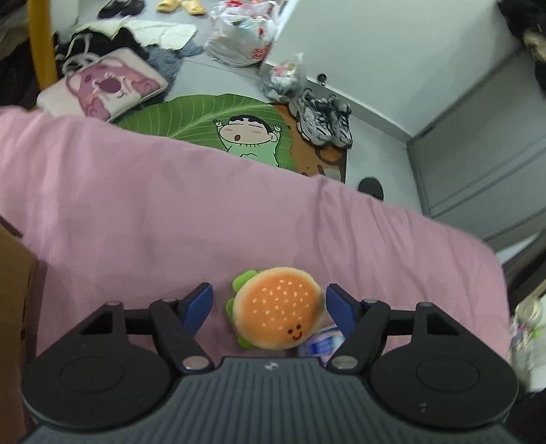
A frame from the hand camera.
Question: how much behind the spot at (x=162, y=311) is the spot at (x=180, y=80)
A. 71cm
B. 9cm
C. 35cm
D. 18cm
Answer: A

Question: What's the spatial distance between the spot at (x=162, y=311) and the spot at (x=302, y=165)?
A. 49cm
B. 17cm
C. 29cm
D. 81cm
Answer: D

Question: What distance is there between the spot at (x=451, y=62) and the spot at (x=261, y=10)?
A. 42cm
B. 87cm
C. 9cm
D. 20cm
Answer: B

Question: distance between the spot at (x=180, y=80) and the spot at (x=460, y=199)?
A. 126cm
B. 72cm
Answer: A

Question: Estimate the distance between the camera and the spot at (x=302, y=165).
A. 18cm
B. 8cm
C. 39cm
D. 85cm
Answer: D

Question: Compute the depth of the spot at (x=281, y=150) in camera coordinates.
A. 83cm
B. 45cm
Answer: A

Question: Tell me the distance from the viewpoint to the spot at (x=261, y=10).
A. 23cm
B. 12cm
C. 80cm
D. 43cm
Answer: C

